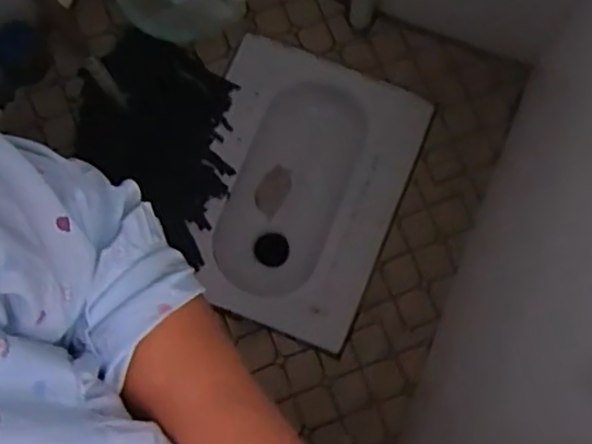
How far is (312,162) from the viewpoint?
1.450 metres

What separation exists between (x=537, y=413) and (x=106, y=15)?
1119mm

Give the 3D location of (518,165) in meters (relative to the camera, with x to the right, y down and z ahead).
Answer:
(0.422, -0.107, 1.348)

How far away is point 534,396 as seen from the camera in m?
1.212

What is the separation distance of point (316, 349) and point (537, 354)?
0.389 meters

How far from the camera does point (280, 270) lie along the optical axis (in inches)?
59.41

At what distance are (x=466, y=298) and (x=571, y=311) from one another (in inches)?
7.14

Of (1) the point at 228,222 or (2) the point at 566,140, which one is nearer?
(2) the point at 566,140

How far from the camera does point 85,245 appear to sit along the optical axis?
0.356 m

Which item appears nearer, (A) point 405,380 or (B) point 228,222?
(A) point 405,380

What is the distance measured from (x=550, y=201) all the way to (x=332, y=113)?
45.0 cm

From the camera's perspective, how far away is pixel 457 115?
1.397m

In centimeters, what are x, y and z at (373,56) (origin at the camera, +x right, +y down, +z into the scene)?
(15.2, -32.5, 139.6)

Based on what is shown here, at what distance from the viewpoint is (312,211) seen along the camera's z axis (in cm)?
148.5

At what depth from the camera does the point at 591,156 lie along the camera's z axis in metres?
1.252

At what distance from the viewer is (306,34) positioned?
4.832 feet

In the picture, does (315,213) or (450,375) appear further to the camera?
(315,213)

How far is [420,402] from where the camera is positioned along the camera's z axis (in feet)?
4.139

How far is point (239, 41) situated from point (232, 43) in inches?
0.65

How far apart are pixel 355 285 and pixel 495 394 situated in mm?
310

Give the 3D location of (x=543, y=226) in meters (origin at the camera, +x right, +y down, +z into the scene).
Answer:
(0.451, 0.009, 1.295)
